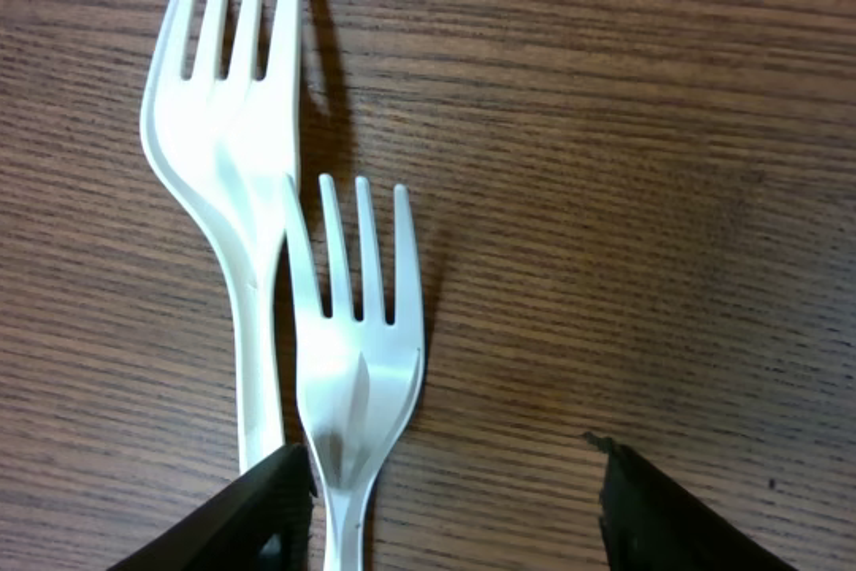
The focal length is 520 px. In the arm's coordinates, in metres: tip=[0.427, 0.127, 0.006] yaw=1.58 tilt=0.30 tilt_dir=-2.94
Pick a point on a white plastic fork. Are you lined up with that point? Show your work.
White plastic fork: at (359, 354)
Going straight down, the gripper lands at: (461, 429)
Error right in the image ≈ -0.021 m
Error up in the image ≈ 0.018 m
Image right, in the arm's axes = (cos(yaw), sin(yaw)) = (cos(1.58), sin(1.58)) = (-0.009, 1.000)
Image up, in the arm's axes = (-sin(yaw), cos(yaw)) = (-1.000, -0.009)
Move = error right * image right + error up * image up = -0.021 * (-0.009, 1.000) + 0.018 * (-1.000, -0.009) = (-0.018, -0.021) m
New position = tip + move = (0.427, 0.127) + (-0.018, -0.021) = (0.409, 0.106) m
Distance to move = sqrt((-0.018)^2 + (-0.021)^2) = 0.028 m
Lined up (within 0.02 m)? 0.028 >= 0.02, so no
